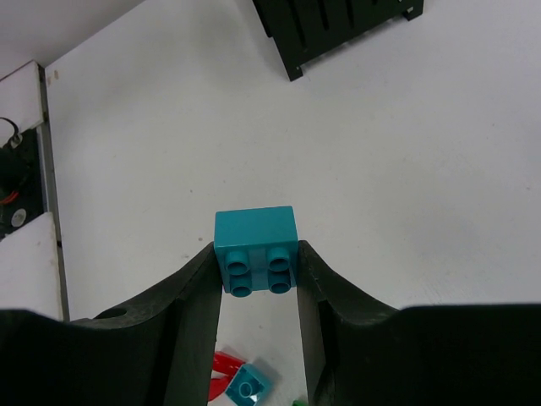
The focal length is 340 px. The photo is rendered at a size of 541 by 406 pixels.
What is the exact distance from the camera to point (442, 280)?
309 mm

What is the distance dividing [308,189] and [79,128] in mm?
432

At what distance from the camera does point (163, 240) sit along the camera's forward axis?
1.402ft

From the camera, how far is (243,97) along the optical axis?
47.0cm

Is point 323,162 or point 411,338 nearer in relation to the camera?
point 411,338

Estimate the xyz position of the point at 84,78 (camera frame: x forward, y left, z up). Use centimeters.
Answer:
(61.9, 35.1, 23.8)

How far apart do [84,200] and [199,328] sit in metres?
0.486

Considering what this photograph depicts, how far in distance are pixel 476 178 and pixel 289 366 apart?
0.862 ft

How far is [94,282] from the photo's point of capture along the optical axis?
440 mm

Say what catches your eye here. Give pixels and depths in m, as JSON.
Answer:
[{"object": "held teal brick", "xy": [255, 231], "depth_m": 0.130}]

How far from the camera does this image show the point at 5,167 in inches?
20.21

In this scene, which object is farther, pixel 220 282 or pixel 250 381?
pixel 250 381

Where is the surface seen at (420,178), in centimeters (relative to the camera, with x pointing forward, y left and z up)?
(34.9, -15.6, 2.9)

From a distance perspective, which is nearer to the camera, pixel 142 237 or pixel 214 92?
pixel 142 237

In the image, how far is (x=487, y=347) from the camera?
3.1cm

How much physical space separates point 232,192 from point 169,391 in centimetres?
35.5

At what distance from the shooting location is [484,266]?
0.989 feet

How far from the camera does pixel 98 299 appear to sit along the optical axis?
1.403 ft
